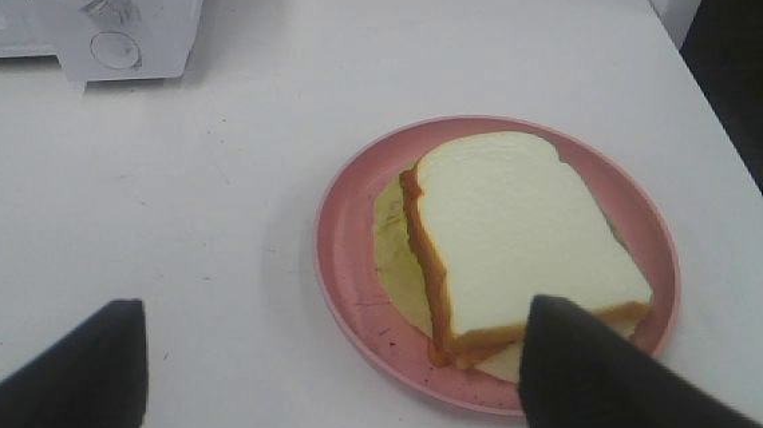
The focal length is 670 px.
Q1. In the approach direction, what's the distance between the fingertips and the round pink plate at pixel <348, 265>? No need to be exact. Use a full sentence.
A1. The fingertips would come level with the round pink plate at pixel <348, 265> after a forward move of 27 cm.

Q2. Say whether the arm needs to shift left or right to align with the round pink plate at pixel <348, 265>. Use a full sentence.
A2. To line up with the round pink plate at pixel <348, 265>, the gripper must shift right.

